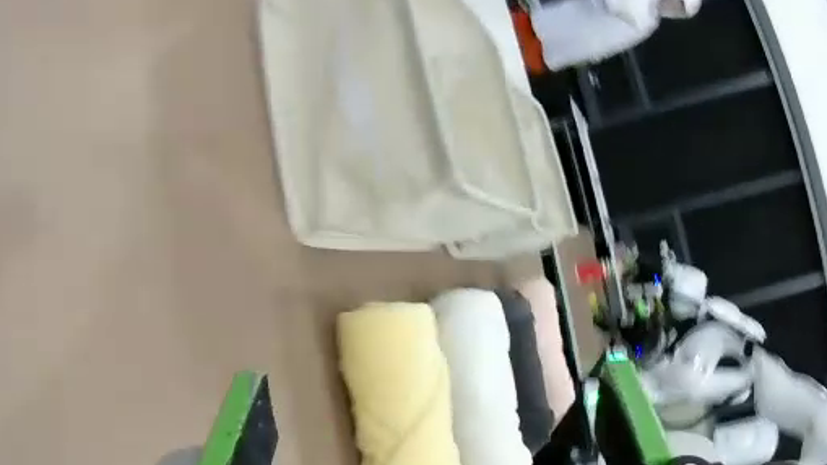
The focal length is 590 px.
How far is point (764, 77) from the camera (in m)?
3.592
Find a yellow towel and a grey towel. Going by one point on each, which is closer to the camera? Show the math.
Yellow towel: pixel (392, 363), depth ≈ 41.7 cm
Grey towel: pixel (533, 410), depth ≈ 69.6 cm
Comparison: 41.7 < 69.6
Closer to the camera: yellow towel
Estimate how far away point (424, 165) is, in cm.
40.3
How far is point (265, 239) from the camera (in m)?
0.401
